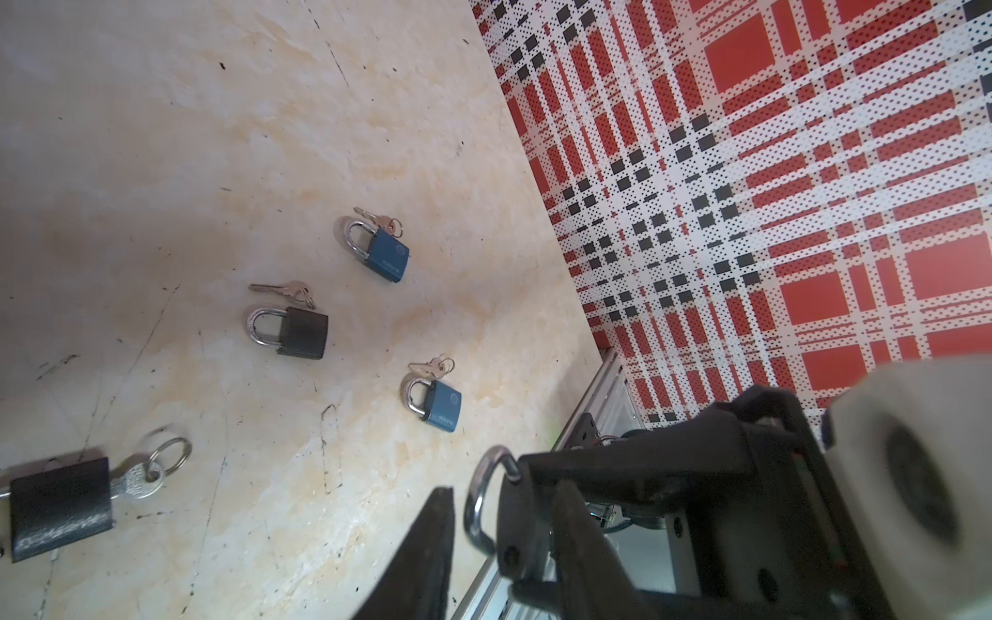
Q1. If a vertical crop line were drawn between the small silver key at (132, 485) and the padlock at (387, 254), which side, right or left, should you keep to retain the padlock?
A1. right

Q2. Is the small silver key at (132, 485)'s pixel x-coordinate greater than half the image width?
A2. no

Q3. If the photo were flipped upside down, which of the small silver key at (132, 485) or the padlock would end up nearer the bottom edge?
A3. the padlock

